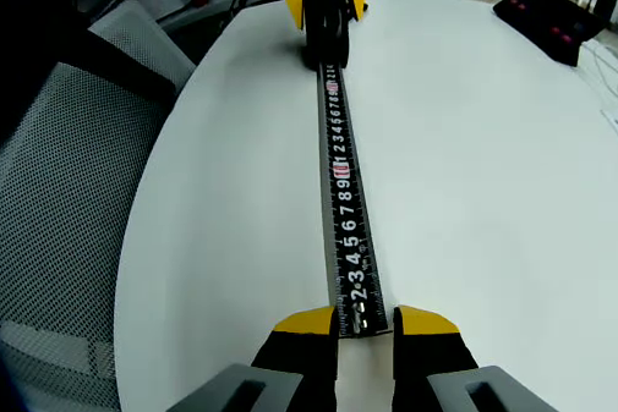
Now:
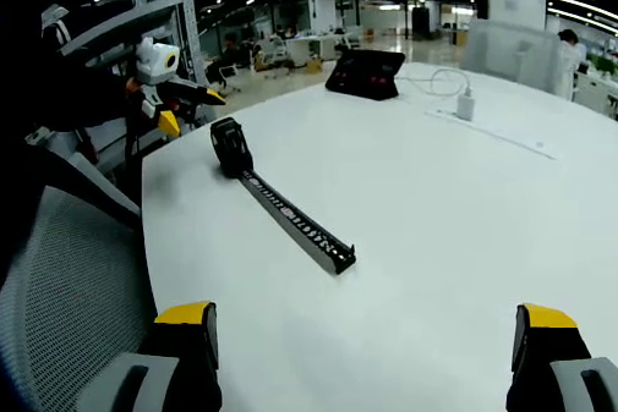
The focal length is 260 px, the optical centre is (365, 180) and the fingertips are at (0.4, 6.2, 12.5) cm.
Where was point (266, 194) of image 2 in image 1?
[332, 118]
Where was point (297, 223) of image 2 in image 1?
[342, 190]
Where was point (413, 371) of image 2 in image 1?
out of view
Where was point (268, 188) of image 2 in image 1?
[343, 109]
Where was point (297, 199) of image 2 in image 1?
[372, 145]
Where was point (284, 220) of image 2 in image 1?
[326, 173]
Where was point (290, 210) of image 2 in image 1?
[347, 167]
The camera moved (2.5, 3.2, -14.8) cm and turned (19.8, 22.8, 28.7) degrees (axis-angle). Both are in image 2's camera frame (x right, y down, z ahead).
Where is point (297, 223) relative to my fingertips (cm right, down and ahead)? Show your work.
Match in image 1: (342, 190)
Lens distortion: small
With the camera's turn undone = (342, 190) rotated by (-19.8, -22.8, -28.7) degrees = (260, 332)
Shift in y = 332 − 223 = 109 px
Pixels from centre = 332 − 180 = 152 px
Depth = (focal length × move down − pixels from centre × move ahead) / shift = (260 × 3.2 − 152 × (-14.8)) / 109 = (832 − (-2249.6)) / 109 = 3081.6 / 109 = 28.3 cm
Right of the camera ≈ -7.6 cm
Down from the camera ≈ 4.8 cm
Offset = (right, down, depth) − fingertips = (-7.6, 4.8, 28.3) − (0.4, 6.2, 12.5) = (-8.0, -1.4, 15.8) cm
Is that point where the fingertips would close? no
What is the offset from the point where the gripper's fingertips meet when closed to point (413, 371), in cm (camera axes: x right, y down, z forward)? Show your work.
Match in image 1: out of view, so can't triangulate
Estimated depth ≈ 15.2 cm
Right of the camera ≈ 3.5 cm
Down from the camera ≈ 14.1 cm
Offset = (right, down, depth) − fingertips = (3.5, 14.1, 15.2) − (0.4, 6.2, 12.5) = (3.1, 7.9, 2.7) cm
Is that point where the fingertips would close? no
